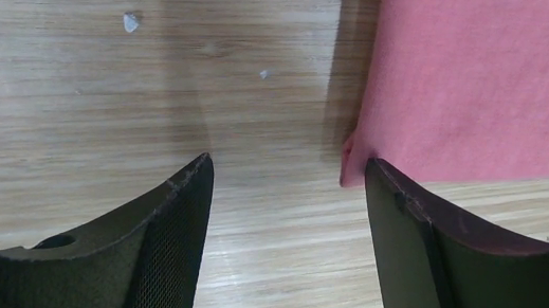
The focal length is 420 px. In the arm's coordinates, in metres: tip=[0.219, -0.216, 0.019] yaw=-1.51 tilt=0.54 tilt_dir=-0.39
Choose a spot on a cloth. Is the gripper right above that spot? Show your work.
Cloth: pixel (504, 74)
Going straight down, the gripper lands at: (285, 153)
Gap right in the image ≈ 0.085 m
Gap up in the image ≈ 0.029 m
Image right, in the arm's axes = (cos(yaw), sin(yaw)) = (cos(-1.51), sin(-1.51)) = (0.061, -0.998)
Image up, in the arm's axes = (-sin(yaw), cos(yaw)) = (0.998, 0.061)
Move = gap right × image right + gap up × image up = 0.085 × (0.061, -0.998) + 0.029 × (0.998, 0.061) = (0.034, -0.083) m
New position = tip + move = (0.219, -0.216) + (0.034, -0.083) = (0.253, -0.299) m
Length of the move = √(0.034² + (-0.083)²) = 0.090 m
Lined up (within 0.02 m)? 0.090 ≥ 0.02, so no
